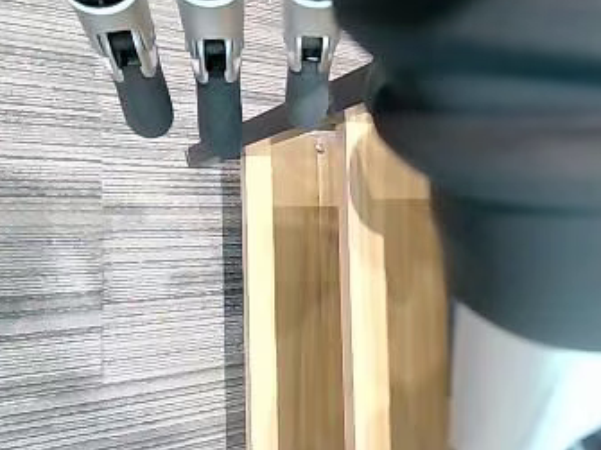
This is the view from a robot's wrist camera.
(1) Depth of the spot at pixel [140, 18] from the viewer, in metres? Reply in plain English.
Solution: The z-distance from the camera to the spot at pixel [140, 18] is 0.131 m.
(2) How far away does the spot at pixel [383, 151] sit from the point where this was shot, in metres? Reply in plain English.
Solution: The depth at the spot at pixel [383, 151] is 0.387 m.
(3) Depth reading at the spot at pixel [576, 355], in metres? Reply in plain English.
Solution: The spot at pixel [576, 355] sits 0.064 m from the camera.
